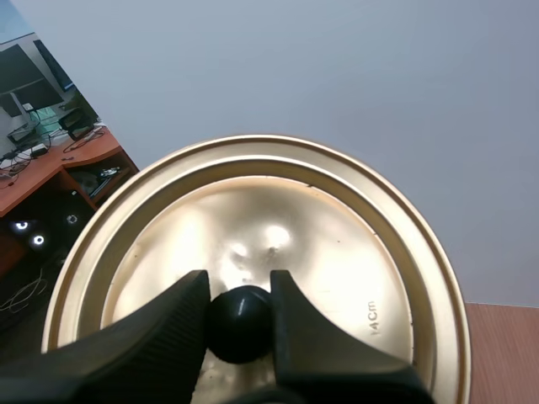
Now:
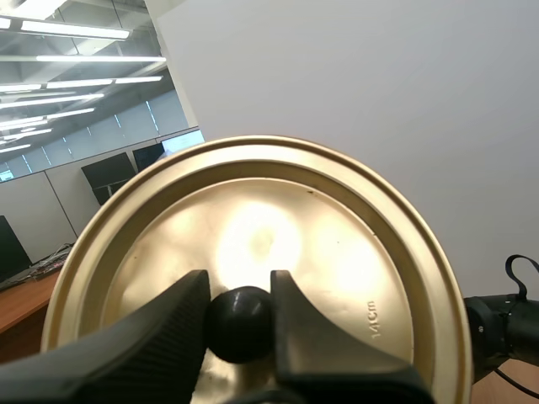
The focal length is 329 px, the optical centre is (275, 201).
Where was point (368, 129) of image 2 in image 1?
out of view
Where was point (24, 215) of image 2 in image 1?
out of view
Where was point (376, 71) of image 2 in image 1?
out of view
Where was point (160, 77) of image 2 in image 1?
out of view
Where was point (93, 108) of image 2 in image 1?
out of view
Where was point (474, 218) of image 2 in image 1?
[501, 150]
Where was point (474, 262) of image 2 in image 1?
[486, 211]
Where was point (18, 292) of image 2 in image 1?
out of view
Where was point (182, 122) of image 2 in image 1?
out of view
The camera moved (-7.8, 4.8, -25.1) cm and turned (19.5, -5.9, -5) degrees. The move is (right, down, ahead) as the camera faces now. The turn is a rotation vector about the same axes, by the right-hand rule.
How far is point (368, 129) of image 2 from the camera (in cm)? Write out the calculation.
Match in image 1: out of view, so can't triangulate
Depth by eye ≈ 55.7 cm
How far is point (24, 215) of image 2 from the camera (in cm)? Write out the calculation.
Match in image 1: out of view, so can't triangulate
Depth by eye ≈ 216.4 cm
